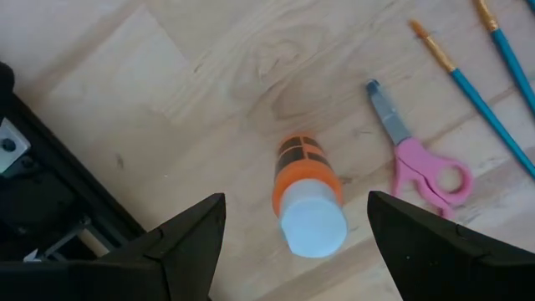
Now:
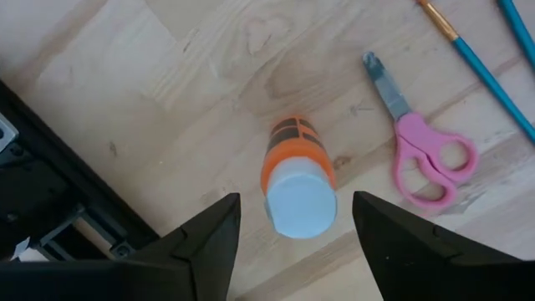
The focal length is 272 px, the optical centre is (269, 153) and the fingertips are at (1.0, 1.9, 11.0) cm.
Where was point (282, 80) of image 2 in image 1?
[289, 102]
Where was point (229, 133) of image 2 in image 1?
[236, 150]
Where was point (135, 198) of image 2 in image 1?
[139, 211]
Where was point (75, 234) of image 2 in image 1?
[80, 246]
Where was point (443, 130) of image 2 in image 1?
[440, 154]
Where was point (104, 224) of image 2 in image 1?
[110, 237]
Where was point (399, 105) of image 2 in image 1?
[399, 131]
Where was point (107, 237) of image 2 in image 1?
[112, 249]
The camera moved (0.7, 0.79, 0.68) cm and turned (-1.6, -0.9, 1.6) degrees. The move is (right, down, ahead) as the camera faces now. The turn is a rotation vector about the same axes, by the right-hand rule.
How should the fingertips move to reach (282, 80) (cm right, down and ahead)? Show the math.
Match in image 1: (289, 102)
Lens distortion: small
Without the rotation = (289, 102) rotated by (1.6, 0.9, -1.6) degrees = (292, 93)
Shift in y = 93 - 80 = 13 px
Pixels from centre = 93 - 153 = -60 px
Depth = (focal length * move down - pixels from centre * move ahead) / shift = (272 * 0.79 - (-60) * 0.68) / 13 = (214.88 - (-40.8)) / 13 = 255.68 / 13 = 19.7 cm
Right of the camera = (x - centre x) * depth / focal length = (282 - 269) * 19.7 / 272 = 0.9 cm
Down from the camera = (y - centre y) * depth / focal length = (80 - 153) * 19.7 / 272 = -5.3 cm
From the fingertips = (right, down, depth) - fingertips = (0.9, -5.3, 19.7) - (1.0, 1.9, 11.0) = (-0.1, -7.2, 8.7) cm
Would the fingertips close on that exact spot? no
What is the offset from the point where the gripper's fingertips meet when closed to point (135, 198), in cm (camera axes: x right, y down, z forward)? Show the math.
Match in image 1: (139, 211)
Lens distortion: small, but the shift is too small to rely on once the turn is undone
Depth: about 23.2 cm
Right of the camera: about -11.6 cm
Down from the camera: about 3.9 cm
From the fingertips = (right, down, depth) - fingertips = (-11.6, 3.9, 23.2) - (1.0, 1.9, 11.0) = (-12.6, 2.0, 12.2) cm
Would the fingertips close on that exact spot? no
